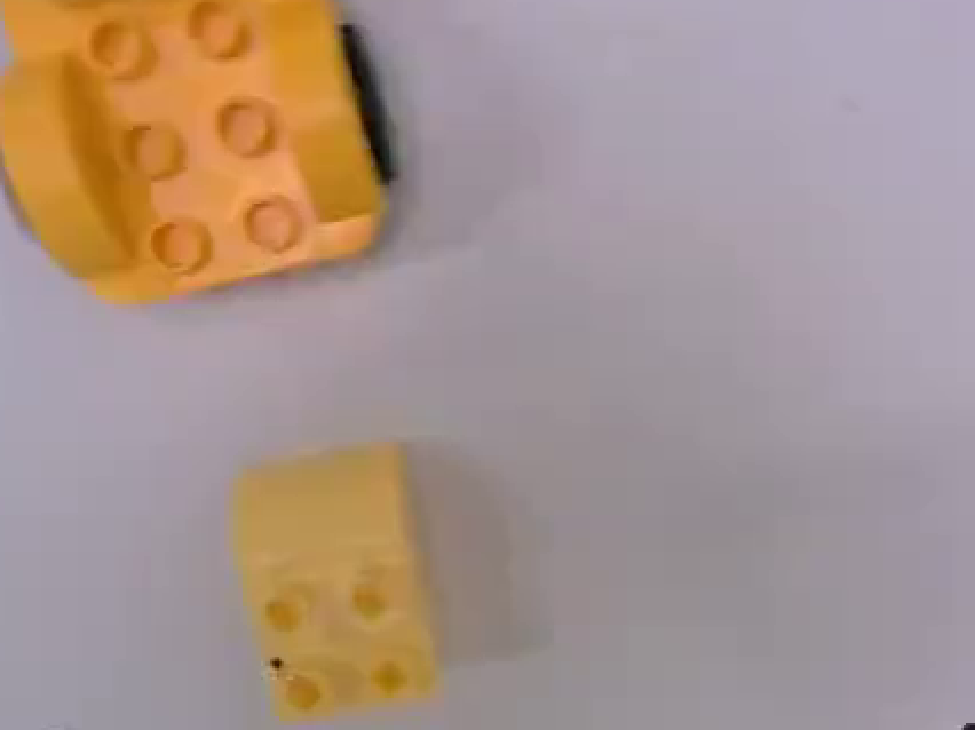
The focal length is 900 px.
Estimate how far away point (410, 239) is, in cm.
17.3
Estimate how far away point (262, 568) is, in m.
0.158
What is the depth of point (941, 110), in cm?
17.3
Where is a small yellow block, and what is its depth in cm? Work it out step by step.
Position in the image: (339, 582)
Edges: (311, 456), (357, 708)
Size in pixels = sqrt((357 - 311)^2 + (708 - 456)^2) = 256 px
Physical size ≈ 4.8 cm
Depth = focal length * physical size / size in pixels = 900 * 4.8 / 256 = 16.9 cm
